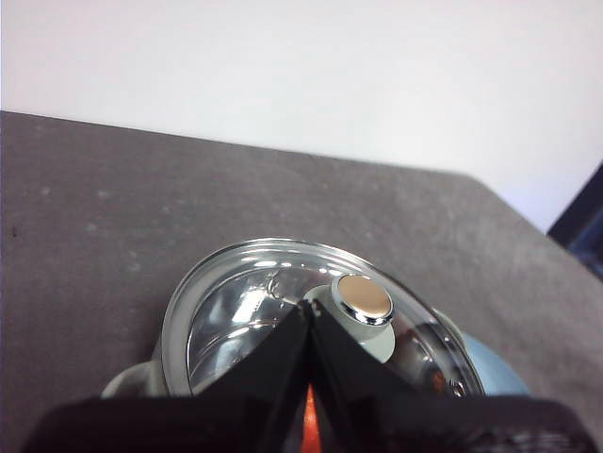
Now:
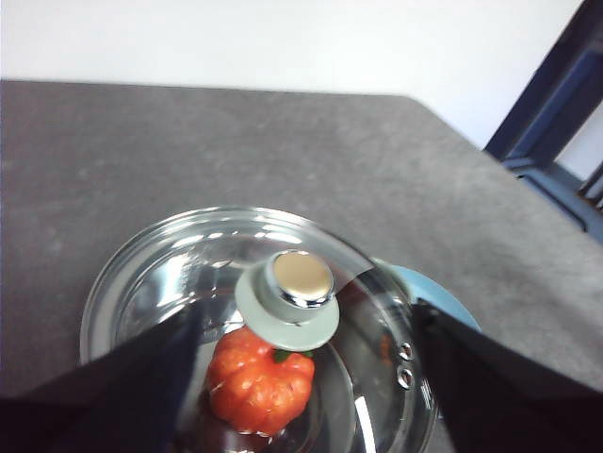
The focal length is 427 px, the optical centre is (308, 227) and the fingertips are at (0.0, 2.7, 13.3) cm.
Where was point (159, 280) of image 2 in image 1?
[233, 298]
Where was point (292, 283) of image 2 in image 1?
[354, 300]
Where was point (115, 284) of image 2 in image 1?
[196, 291]
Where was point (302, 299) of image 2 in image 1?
[363, 315]
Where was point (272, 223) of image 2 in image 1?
[335, 261]
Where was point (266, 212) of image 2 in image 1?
[330, 249]
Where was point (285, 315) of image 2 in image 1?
[348, 330]
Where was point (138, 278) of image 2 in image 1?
[215, 288]
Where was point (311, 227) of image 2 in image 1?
[370, 269]
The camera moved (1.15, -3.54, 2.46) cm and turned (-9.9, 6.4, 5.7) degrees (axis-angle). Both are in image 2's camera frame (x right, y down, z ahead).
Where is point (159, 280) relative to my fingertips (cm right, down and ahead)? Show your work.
In image 1: (233, 298)
Lens distortion: small
Corrected for the turn = (233, 298) rotated by (9.9, -6.4, -5.7) degrees = (188, 234)
Shift in y = 234 − 280 = -46 px
Pixels from centre = 234 − 227 = 7 px
Depth = (focal length × move down − pixels from centre × move ahead) / shift = (427 × (-3.54) − 7 × 2.46) / (-46) = (-1511.58 − 17.22) / (-46) = -1528.8 / (-46) = 33.2 cm
Right of the camera = (x − centre x) × depth / focal length = (159 − 308) × 33.2 / 427 = -11.6 cm
Down from the camera = (y − centre y) × depth / focal length = (280 − 227) × 33.2 / 427 = 4.1 cm
Offset = (right, down, depth) − fingertips = (-11.6, 4.1, 33.2) − (0.0, 2.7, 13.3) = (-11.6, 1.4, 19.9) cm
Between the fingers? no
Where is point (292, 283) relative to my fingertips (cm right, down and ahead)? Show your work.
In image 1: (354, 300)
Lens distortion: small
Corrected for the turn = (354, 300) rotated by (9.9, -6.4, -5.7) degrees = (309, 223)
Shift in y = 223 − 283 = -60 px
Pixels from centre = 223 − 227 = -4 px
Depth = (focal length × move down − pixels from centre × move ahead) / shift = (427 × (-3.54) − (-4) × 2.46) / (-60) = (-1511.58 − (-9.84)) / (-60) = -1501.74 / (-60) = 25.0 cm
Right of the camera = (x − centre x) × depth / focal length = (292 − 308) × 25.0 / 427 = -0.9 cm
Down from the camera = (y − centre y) × depth / focal length = (283 − 227) × 25.0 / 427 = 3.3 cm
Offset = (right, down, depth) − fingertips = (-0.9, 3.3, 25.0) − (0.0, 2.7, 13.3) = (-0.9, 0.6, 11.7) cm
Between the fingers? no
